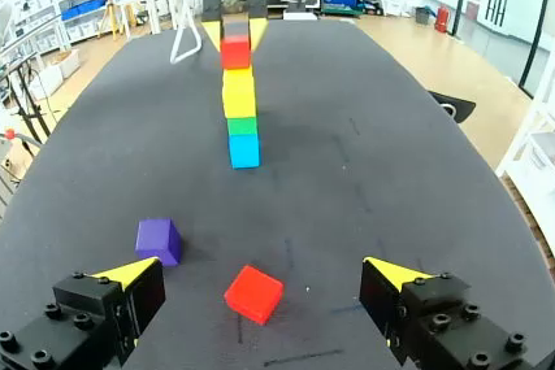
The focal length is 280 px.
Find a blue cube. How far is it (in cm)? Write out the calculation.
Position in the image: (245, 156)
Endpoints: (243, 135), (245, 166)
Size in the image = sqrt((245 - 243)^2 + (166 - 135)^2) = 31 px
Real size: about 3.4 cm
Distance from the camera = focal length * real size / size in the image = 280 * 3.4 / 31 = 30.7 cm
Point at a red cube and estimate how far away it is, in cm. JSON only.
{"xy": [254, 295], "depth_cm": 17.2}
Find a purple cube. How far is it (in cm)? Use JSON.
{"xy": [157, 239], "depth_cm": 20.2}
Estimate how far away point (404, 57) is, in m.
2.469
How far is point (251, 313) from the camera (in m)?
0.165
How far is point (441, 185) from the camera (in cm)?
27.4
